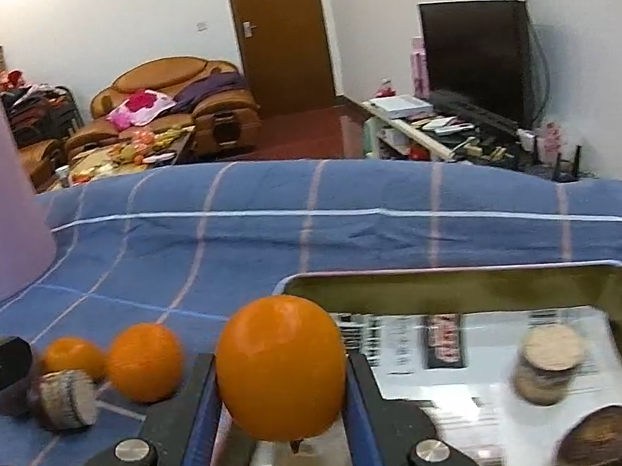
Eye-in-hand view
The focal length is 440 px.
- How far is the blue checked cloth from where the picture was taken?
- 36.3 centimetres
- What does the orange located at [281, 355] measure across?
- 3.2 centimetres
